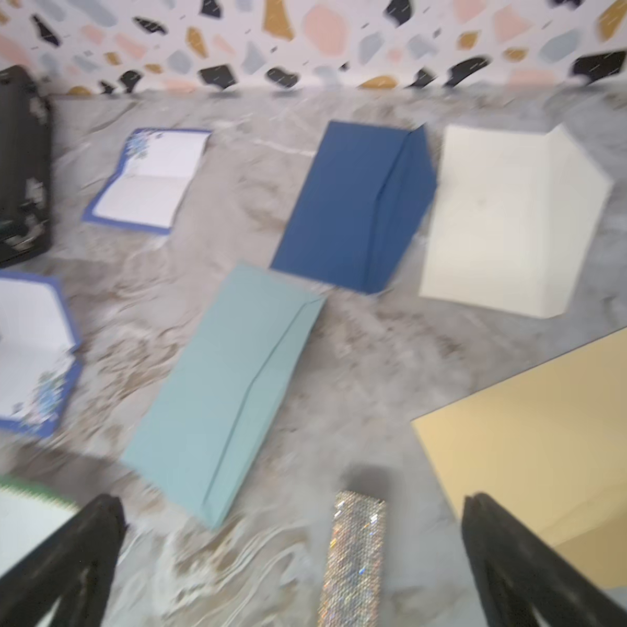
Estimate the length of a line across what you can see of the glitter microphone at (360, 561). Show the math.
Real size ≈ 3.9 cm
Edge pixels: (327, 558), (383, 564)
Size in pixels = √((383 - 327)² + (564 - 558)²) = 56 px
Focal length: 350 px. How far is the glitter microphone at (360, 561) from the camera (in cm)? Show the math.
Depth = focal length × real size / size in pixels = 350 × 3.9 / 56 = 24.4 cm
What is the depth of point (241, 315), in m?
0.370
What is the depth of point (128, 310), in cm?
39.4
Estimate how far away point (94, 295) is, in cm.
40.9
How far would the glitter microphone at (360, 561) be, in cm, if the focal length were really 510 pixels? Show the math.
Depth = focal length × real size / size in pixels = 510 × 3.9 / 56 = 35.5 cm
